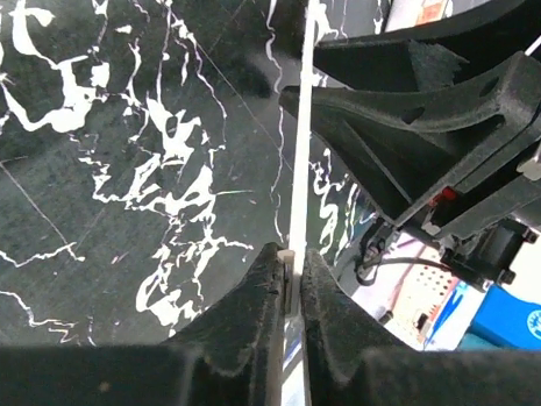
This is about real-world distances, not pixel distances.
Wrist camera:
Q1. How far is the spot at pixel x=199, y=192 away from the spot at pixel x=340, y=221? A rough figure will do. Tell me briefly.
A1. I get 22cm.

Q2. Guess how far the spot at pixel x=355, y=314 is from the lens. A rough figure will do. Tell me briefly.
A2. The camera is 9cm from the spot at pixel x=355, y=314.

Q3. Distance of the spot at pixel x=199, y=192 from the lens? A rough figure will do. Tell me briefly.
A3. 23cm, roughly.

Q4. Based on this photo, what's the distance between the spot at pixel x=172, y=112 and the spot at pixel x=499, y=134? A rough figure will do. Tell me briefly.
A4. Straight line: 11cm.

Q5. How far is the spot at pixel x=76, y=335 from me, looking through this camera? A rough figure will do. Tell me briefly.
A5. Roughly 21cm.

